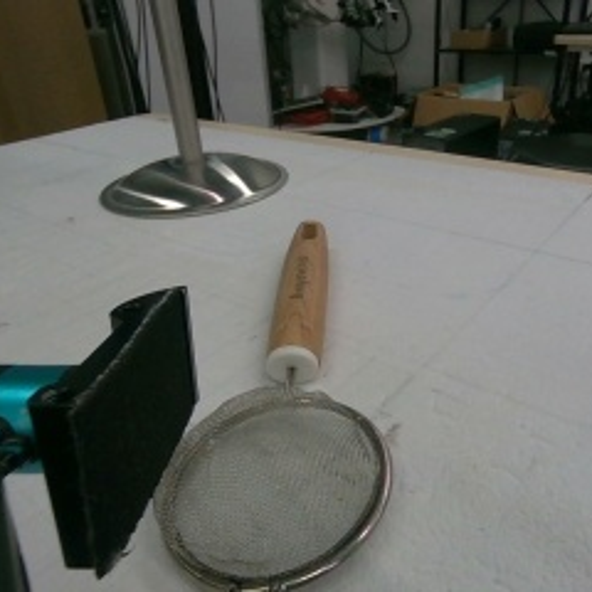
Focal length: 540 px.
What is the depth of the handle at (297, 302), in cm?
22.8
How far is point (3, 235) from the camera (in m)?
0.357
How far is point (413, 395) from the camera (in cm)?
19.9
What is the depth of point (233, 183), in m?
0.407
